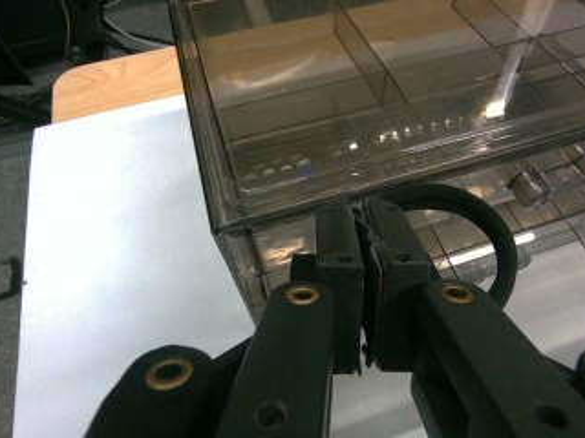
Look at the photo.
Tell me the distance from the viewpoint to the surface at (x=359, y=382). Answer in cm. 18.1 cm, roughly.
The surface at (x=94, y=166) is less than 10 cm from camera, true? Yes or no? no
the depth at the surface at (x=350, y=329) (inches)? Around 3.2 in.
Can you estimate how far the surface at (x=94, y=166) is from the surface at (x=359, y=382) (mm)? roughly 212 mm
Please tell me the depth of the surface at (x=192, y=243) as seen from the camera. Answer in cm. I'd say 22.9 cm.
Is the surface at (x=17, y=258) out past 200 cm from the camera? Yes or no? no
